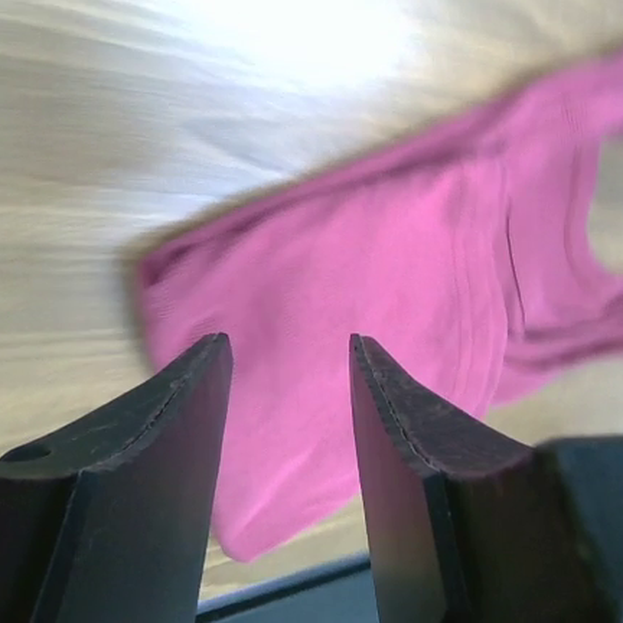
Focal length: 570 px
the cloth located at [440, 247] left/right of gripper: Right.
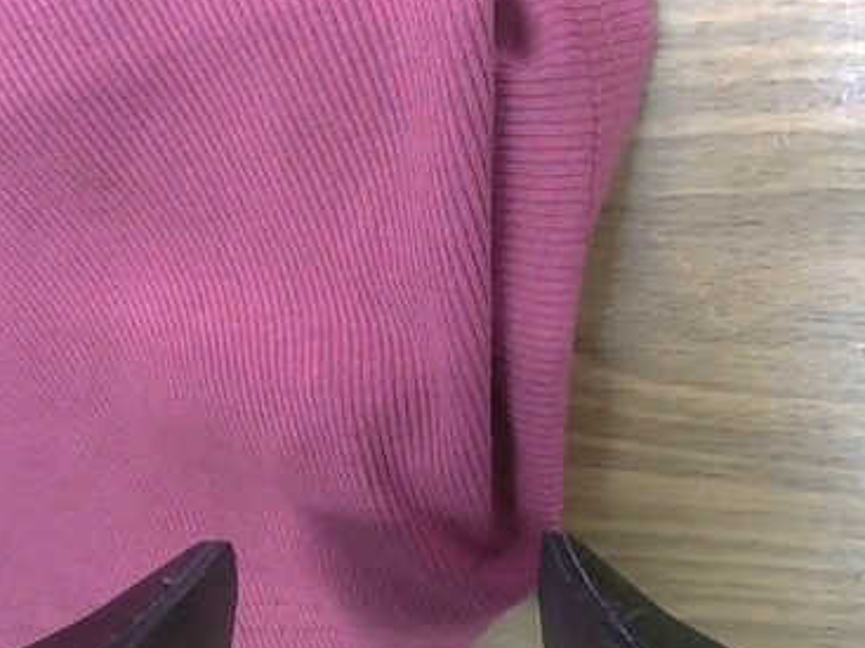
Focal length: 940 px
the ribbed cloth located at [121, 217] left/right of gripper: Left.
